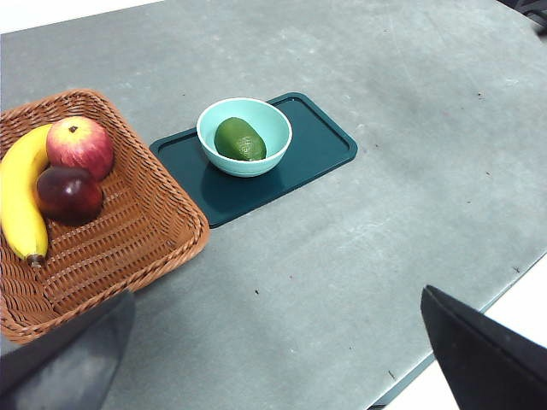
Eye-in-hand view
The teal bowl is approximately 0.121 meters in width.
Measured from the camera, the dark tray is 0.570 meters away.
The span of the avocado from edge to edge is 0.066 meters.
